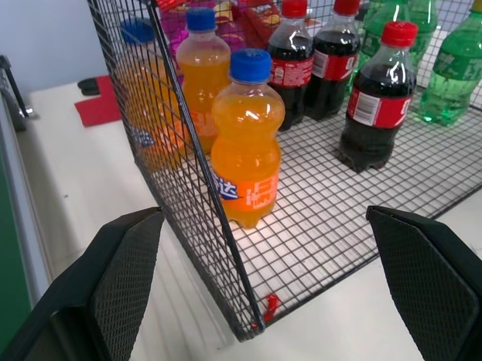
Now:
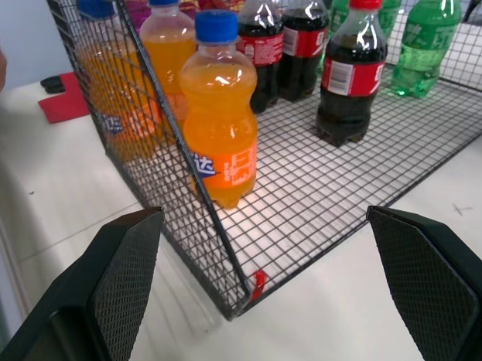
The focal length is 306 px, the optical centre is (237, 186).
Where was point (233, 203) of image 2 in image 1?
[252, 224]
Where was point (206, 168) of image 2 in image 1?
[229, 191]
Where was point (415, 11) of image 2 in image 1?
[448, 41]
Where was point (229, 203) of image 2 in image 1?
[248, 224]
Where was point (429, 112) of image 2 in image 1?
[454, 142]
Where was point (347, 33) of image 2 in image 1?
[377, 67]
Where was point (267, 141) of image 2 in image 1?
[289, 161]
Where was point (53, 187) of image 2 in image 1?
[86, 192]
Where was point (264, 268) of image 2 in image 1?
[276, 292]
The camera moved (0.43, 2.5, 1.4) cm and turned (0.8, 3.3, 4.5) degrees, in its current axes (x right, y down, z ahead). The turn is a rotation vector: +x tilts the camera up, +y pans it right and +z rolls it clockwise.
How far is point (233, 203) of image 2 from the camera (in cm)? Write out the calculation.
Match in image 1: (252, 224)
Lens distortion: small
Without the rotation = (252, 224) rotated by (-0.8, -3.3, -4.5) degrees = (237, 228)
Shift in y = 228 - 203 = 25 px
Pixels from centre = 228 - 186 = 42 px
Depth = (focal length × move down - pixels from centre × move ahead) / shift = (306 × 2.5 - 42 × 1.4) / 25 = (765 - 58.8) / 25 = 706.2 / 25 = 28.2 cm
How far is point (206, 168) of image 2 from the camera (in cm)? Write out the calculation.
Match in image 1: (229, 191)
Lens distortion: small
Without the rotation = (229, 191) rotated by (-0.8, -3.3, -4.5) degrees = (212, 197)
Shift in y = 197 - 168 = 29 px
Pixels from centre = 197 - 186 = 11 px
Depth = (focal length × move down - pixels from centre × move ahead) / shift = (306 × 2.5 - 11 × 1.4) / 29 = (765 - 15.4) / 29 = 749.6 / 29 = 25.8 cm
